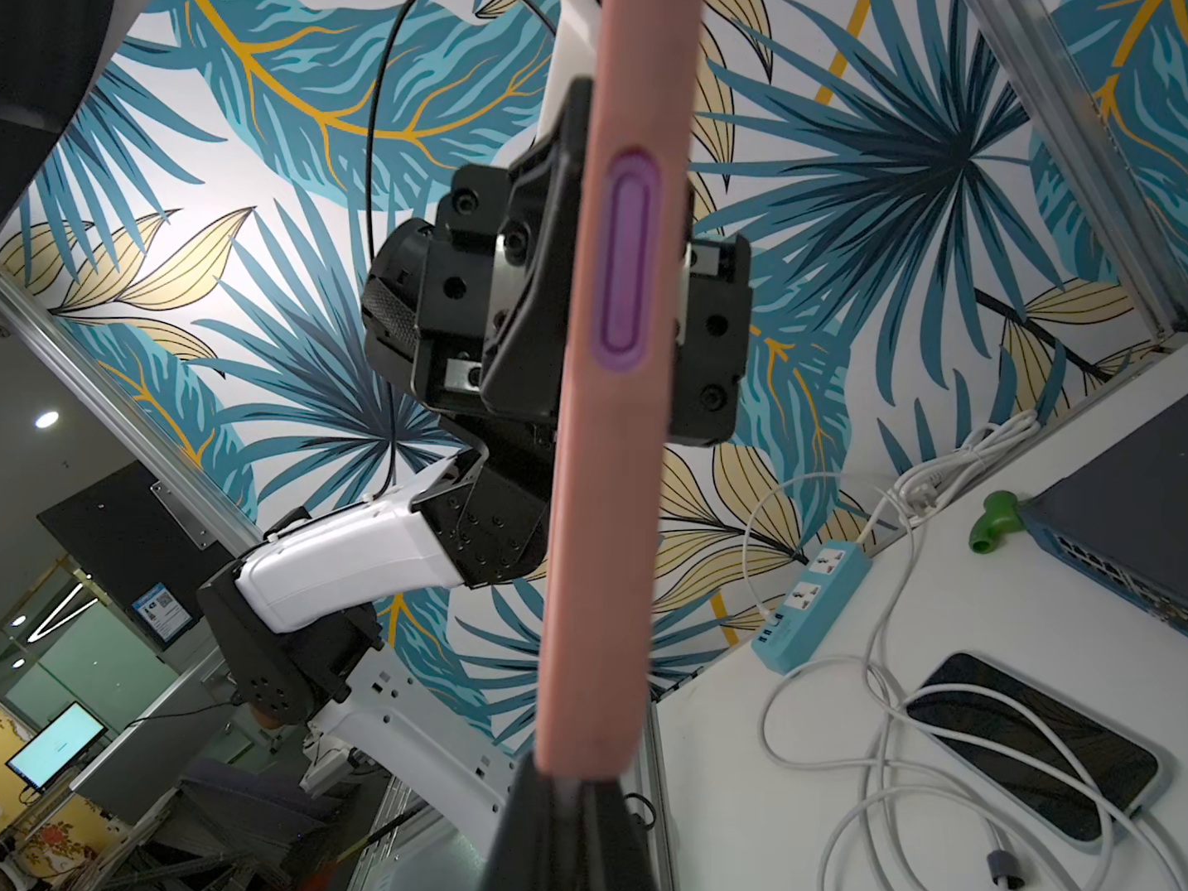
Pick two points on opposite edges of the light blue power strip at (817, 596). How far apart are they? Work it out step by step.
Real size ≈ 16.3 cm
Opposite edges: (769, 668), (853, 543)
Size in the image = √((853 - 769)² + (668 - 543)²) = 151 px
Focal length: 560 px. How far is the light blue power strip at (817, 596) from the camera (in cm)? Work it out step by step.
Distance = focal length × real size / size in the image = 560 × 16.3 / 151 = 60.5 cm
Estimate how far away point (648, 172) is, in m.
0.06
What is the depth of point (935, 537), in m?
0.59
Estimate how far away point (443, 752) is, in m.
0.44
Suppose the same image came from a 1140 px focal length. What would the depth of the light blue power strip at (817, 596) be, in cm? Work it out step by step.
Distance = focal length × real size / size in the image = 1140 × 16.3 / 151 = 123.1 cm
